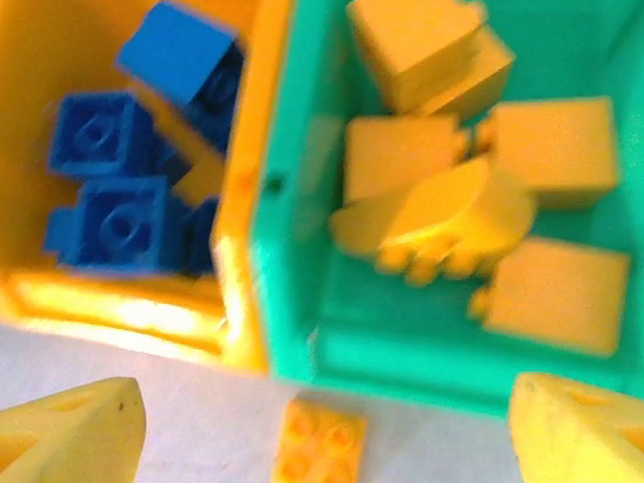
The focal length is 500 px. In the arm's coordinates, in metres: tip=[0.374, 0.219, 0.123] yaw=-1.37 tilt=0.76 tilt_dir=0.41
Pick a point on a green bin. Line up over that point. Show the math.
Green bin: pixel (361, 358)
Going straight down, the gripper lands at: (368, 381)
Gap right in the image: about -0.002 m
Gap up in the image: about 0.006 m
Image right, in the arm's axes = (cos(yaw), sin(yaw)) = (cos(-1.37), sin(-1.37)) = (0.199, -0.980)
Image up, in the arm's axes = (-sin(yaw), cos(yaw)) = (0.980, 0.199)
Move = gap right * image right + gap up * image up = -0.002 * (0.199, -0.980) + 0.006 * (0.980, 0.199) = (0.005, 0.003) m
Goal = tip + move = (0.374, 0.219) + (0.005, 0.003) = (0.379, 0.222) m
Length of the move = sqrt(0.005^2 + 0.003^2) = 0.006 m
Lined up before moving (within 0.02 m)? 0.006 < 0.02, so yes
